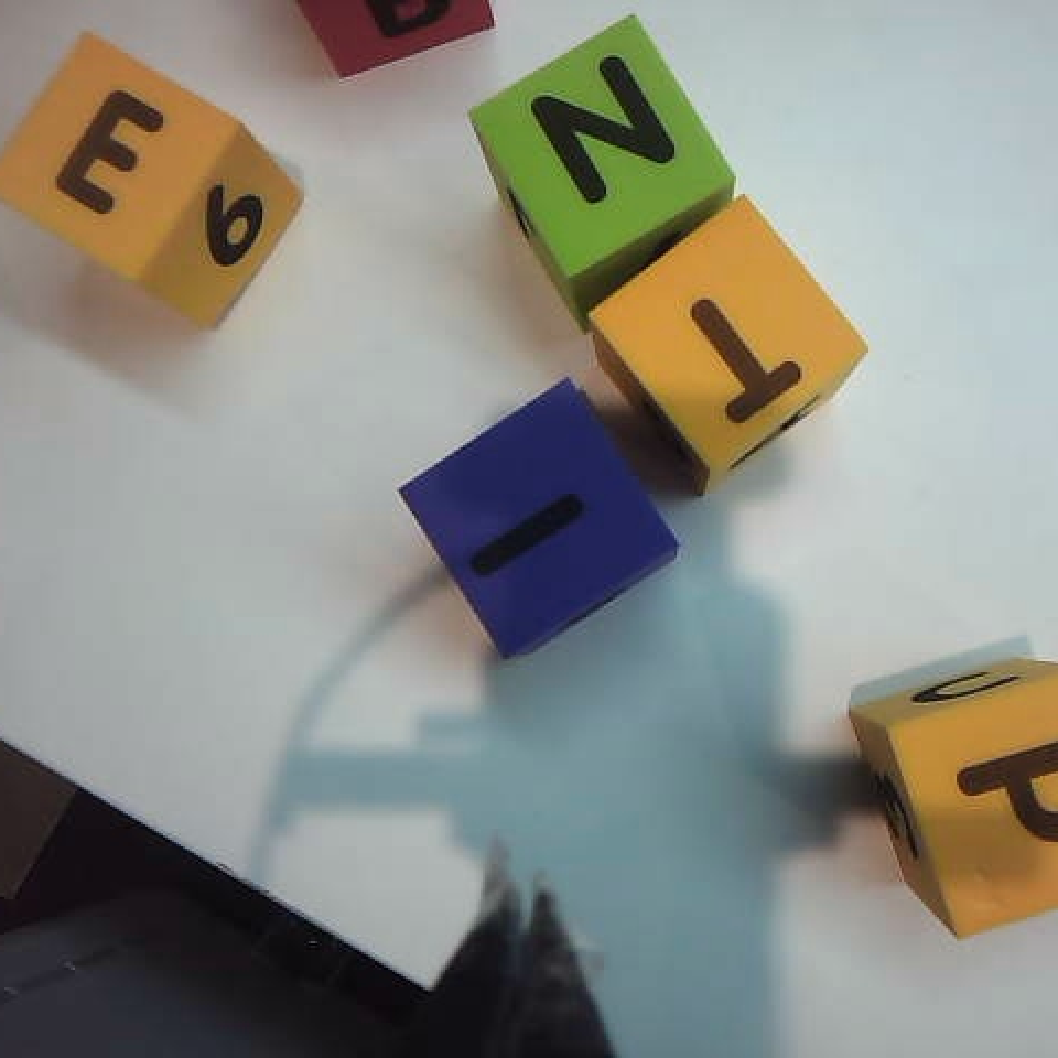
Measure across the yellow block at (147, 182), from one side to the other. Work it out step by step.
Actual span ≈ 5.0 cm
Edges: (98, 261), (202, 97)
Apparent span = √((202 − 98)² + (261 − 97)²) = 194 px
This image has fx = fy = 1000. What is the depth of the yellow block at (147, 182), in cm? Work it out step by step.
Depth = focal length × actual span ÷ apparent span = 1000 × 5.0 ÷ 194 = 25.8 cm
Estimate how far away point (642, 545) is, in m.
0.24
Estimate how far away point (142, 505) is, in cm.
30.0
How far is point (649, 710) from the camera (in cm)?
28.9
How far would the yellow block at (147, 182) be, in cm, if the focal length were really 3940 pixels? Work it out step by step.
Depth = focal length × actual span ÷ apparent span = 3940 × 5.0 ÷ 194 = 101.5 cm
